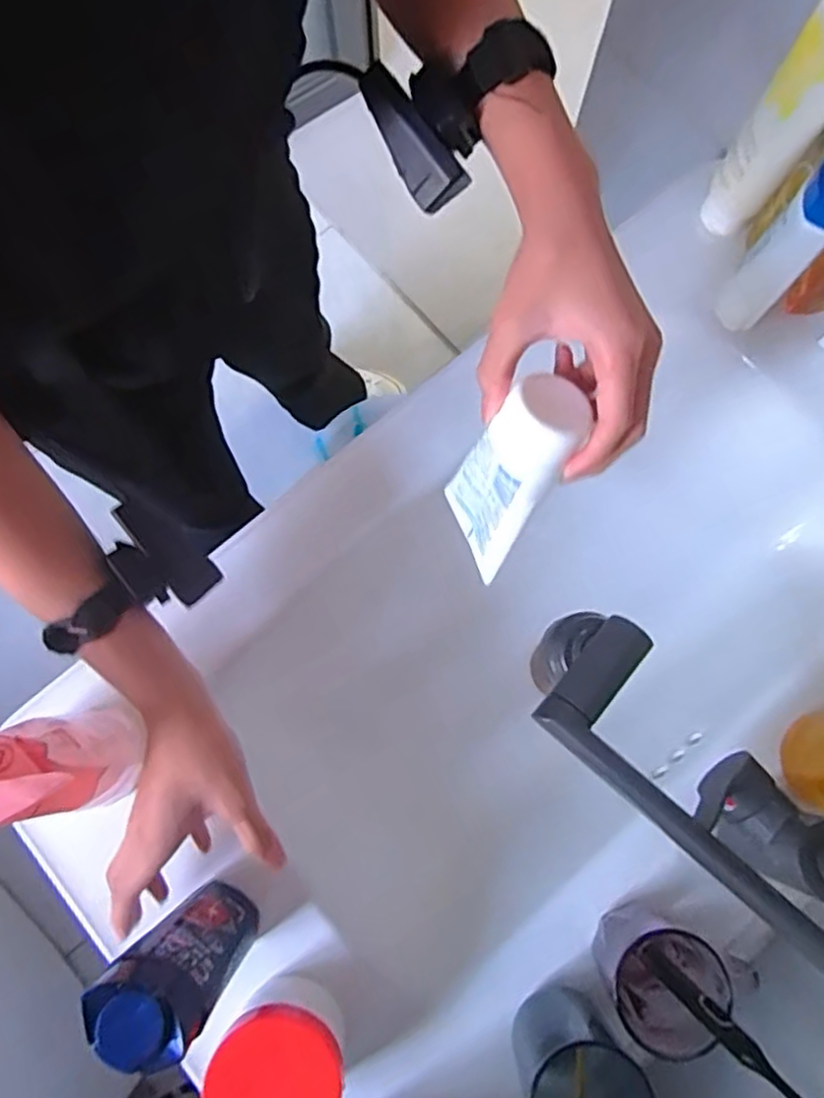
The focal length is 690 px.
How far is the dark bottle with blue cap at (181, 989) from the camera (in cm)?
39.7
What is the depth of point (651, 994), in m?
0.413
